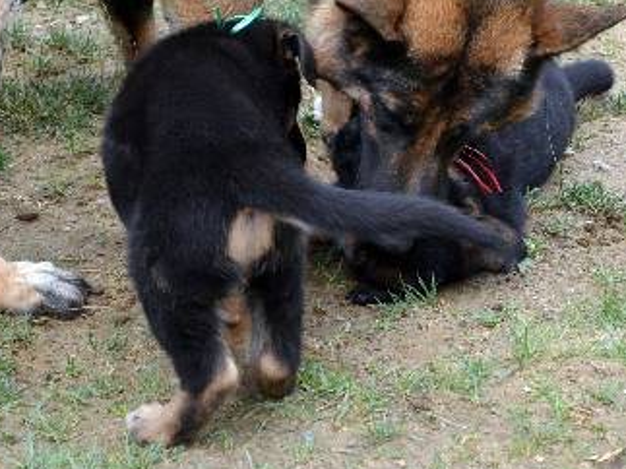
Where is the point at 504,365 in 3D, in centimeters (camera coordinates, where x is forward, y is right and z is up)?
(495, 61, -42)

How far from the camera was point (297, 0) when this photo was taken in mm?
6941

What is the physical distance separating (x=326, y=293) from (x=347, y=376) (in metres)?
0.73

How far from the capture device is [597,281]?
5.42 meters

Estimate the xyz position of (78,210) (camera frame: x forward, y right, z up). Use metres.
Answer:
(6.28, -0.94, 0.10)

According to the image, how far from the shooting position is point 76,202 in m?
6.33

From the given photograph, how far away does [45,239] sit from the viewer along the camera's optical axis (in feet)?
19.9

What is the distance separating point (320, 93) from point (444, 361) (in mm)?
1685

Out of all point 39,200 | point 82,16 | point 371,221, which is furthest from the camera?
point 82,16

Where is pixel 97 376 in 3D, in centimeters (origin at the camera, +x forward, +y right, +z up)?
(513, -70, -47)

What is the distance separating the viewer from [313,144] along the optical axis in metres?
6.70

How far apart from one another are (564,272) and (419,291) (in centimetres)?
54

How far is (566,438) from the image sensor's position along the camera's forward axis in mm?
4584

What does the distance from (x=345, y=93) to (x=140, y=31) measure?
1.82m

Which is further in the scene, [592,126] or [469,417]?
[592,126]

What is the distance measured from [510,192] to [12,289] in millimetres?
1787

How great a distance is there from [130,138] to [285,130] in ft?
1.83

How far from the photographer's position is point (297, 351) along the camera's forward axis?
187 inches

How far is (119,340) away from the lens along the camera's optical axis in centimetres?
534

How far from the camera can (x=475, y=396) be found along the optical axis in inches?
189

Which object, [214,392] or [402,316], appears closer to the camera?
[214,392]

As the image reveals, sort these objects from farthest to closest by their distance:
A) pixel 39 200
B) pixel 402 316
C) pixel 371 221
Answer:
pixel 39 200 → pixel 402 316 → pixel 371 221
